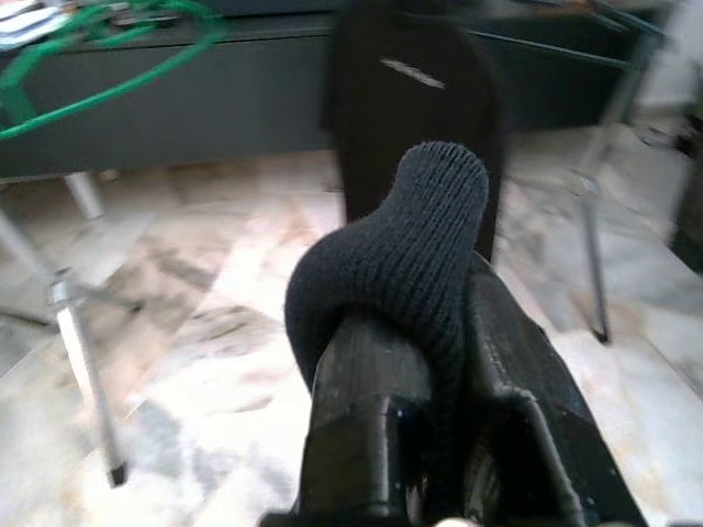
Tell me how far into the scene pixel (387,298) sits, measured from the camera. 62 millimetres
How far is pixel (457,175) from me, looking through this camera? 76 millimetres
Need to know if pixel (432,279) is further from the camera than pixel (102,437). No
